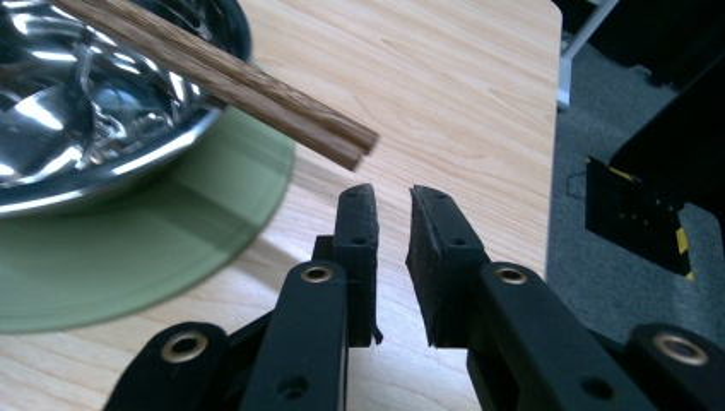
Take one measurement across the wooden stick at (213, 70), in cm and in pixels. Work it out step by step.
Real size ~ 1.1 cm
Edge pixels: (204, 87), (223, 52)
Size in pixels = sqrt((223 - 204)**2 + (87 - 52)**2) = 40 px
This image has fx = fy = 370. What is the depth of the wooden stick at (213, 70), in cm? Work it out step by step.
Depth = focal length * real size / size in pixels = 370 * 1.1 / 40 = 10.2 cm
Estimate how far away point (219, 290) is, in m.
0.134
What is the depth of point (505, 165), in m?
0.205
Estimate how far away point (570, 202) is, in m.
1.112
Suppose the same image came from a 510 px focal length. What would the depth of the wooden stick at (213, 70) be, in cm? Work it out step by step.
Depth = focal length * real size / size in pixels = 510 * 1.1 / 40 = 14.0 cm
